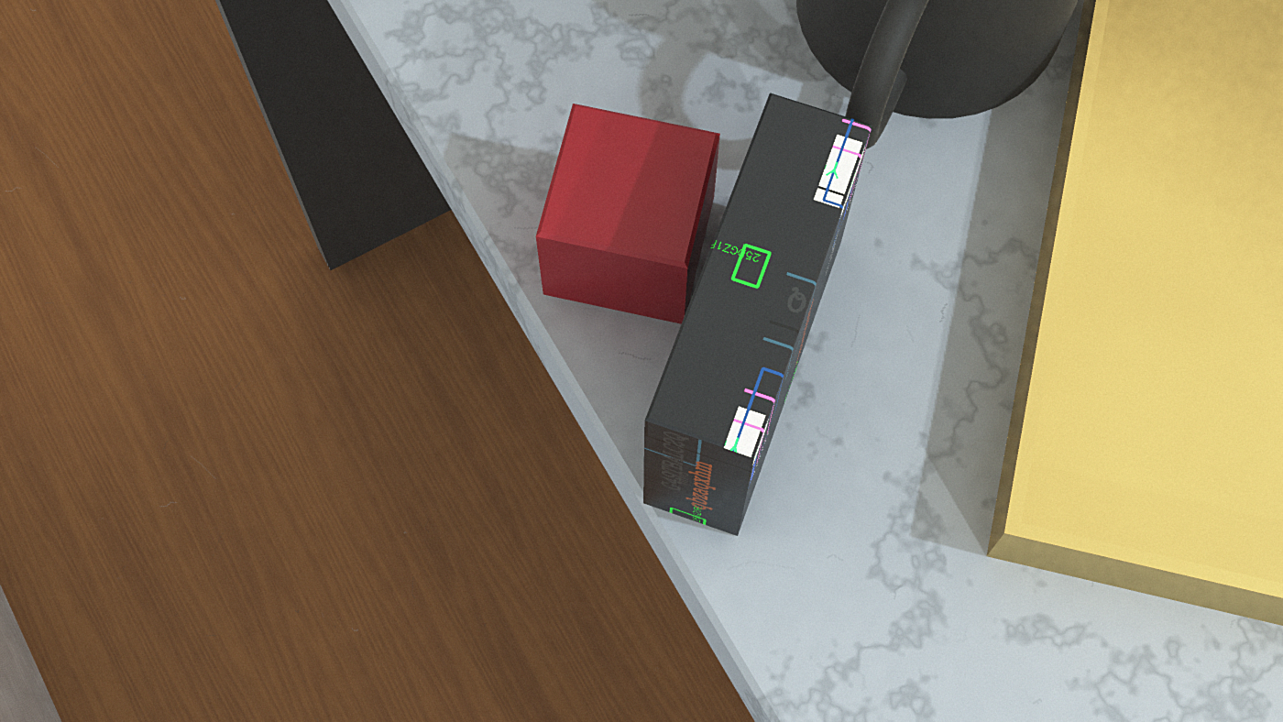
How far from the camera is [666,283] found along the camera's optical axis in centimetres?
47.2

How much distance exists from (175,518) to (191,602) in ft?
0.200

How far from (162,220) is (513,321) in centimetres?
27.1

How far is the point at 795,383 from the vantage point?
19.34 inches

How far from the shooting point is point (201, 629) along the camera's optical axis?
3.728 ft

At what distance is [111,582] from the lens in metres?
1.148

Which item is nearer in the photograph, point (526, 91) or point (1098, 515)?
point (1098, 515)

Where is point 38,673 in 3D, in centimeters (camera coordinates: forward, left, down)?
(111.9, 39.8, 20.6)

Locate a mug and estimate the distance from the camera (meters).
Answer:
(940,56), 0.489 meters

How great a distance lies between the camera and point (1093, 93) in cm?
52.2

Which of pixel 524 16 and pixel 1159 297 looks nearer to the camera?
pixel 1159 297

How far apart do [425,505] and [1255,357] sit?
2.485 feet

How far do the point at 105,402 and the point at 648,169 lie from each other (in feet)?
2.697

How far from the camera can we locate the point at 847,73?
519mm

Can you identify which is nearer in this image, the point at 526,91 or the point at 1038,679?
the point at 1038,679

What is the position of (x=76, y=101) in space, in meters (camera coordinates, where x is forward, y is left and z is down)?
(1.280, 0.426, -0.196)

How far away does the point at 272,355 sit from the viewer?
1.207 meters

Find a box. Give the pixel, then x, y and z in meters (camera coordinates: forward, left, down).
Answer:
(751, 313), at (0.420, -0.027, -0.012)

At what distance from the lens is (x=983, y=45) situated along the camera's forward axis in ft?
1.587
